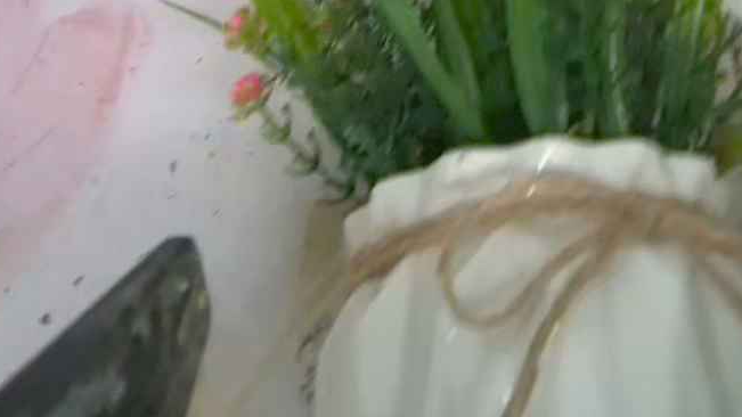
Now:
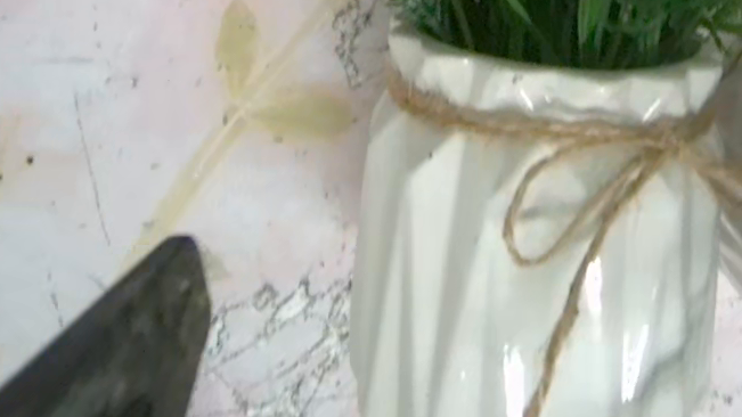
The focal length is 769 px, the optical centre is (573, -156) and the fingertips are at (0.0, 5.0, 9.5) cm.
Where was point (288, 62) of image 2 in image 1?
[240, 415]
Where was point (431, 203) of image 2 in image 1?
[379, 338]
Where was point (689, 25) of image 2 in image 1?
[677, 119]
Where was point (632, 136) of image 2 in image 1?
[599, 198]
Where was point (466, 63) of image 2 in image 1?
[413, 177]
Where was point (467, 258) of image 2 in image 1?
[423, 378]
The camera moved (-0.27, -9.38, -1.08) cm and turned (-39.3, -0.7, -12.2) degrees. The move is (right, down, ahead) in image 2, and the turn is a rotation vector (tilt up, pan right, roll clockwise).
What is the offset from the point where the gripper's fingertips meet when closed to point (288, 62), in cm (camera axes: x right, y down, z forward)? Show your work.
Match in image 1: (240, 415)
Lens distortion: small
Without the rotation = (240, 415) rotated by (39.3, 0.7, 12.2) degrees = (267, -254)
Parallax in y = -254 - 62 = -316 px
Pixels from centre = -254 - (-156) = -98 px
Depth = (focal length · move down - pixels from centre · move ahead) / parallax = (769 · (-9.38) - (-98) · (-1.08)) / (-316) = (-7213.22 - 105.84) / (-316) = -7319.06 / (-316) = 23.2 cm
Right of the camera ≈ -8.6 cm
Down from the camera ≈ 6.2 cm
Offset = (right, down, depth) - fingertips = (-8.6, 6.2, 23.2) - (0.0, 5.0, 9.5) = (-8.6, 1.2, 13.7) cm
Between the fingers? no
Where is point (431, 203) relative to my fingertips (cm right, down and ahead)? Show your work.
Match in image 1: (379, 338)
Lens distortion: small
Without the rotation = (379, 338) rotated by (39.3, 0.7, 12.2) degrees = (383, -284)
Parallax in y = -284 - 203 = -487 px
Pixels from centre = -284 - (-156) = -128 px
Depth = (focal length · move down - pixels from centre · move ahead) / parallax = (769 · (-9.38) - (-128) · (-1.08)) / (-487) = (-7213.22 - 138.24) / (-487) = -7351.46 / (-487) = 15.1 cm
Right of the camera ≈ -2.8 cm
Down from the camera ≈ 6.6 cm
Offset = (right, down, depth) - fingertips = (-2.8, 6.6, 15.1) - (0.0, 5.0, 9.5) = (-2.8, 1.6, 5.6) cm
Between the fingers? no
